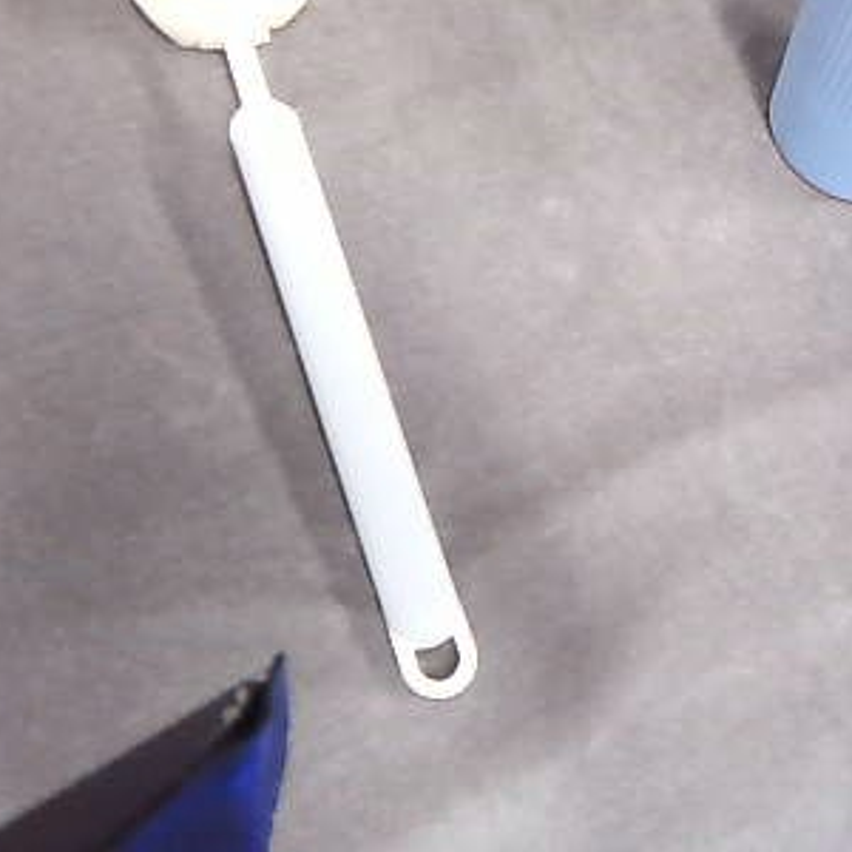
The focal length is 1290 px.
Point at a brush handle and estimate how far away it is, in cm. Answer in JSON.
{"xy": [424, 614], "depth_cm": 31.9}
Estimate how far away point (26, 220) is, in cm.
34.8
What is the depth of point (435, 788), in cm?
31.5
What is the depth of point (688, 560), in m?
0.353
